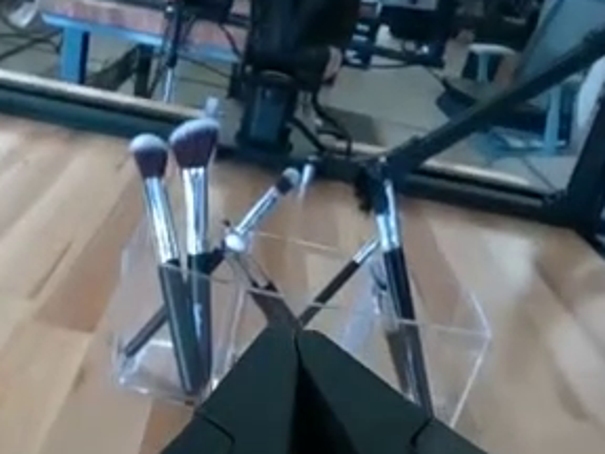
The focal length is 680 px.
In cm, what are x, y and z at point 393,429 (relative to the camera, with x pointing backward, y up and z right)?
(-7.2, -2.1, 0.9)

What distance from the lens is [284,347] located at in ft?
0.315

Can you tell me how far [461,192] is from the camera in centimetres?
77.4

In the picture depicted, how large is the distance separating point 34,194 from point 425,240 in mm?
355

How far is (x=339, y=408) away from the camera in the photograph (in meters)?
0.078

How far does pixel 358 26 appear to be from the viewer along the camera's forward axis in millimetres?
501

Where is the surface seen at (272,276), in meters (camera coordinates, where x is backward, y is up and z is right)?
(-0.511, -0.037, -0.024)

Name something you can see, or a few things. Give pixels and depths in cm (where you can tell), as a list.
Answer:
- brushes (192, 223): 34.8 cm
- cup (353, 331)

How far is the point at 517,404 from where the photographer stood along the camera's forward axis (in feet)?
1.416

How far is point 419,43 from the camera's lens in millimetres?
487

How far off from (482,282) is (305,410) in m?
0.532

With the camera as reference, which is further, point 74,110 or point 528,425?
point 74,110

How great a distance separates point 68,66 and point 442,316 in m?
1.448

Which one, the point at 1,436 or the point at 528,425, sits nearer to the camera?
the point at 1,436

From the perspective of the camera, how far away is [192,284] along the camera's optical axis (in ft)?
1.129

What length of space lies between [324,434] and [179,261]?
281 mm

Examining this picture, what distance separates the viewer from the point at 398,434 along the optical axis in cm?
7.1

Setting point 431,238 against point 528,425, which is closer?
point 528,425
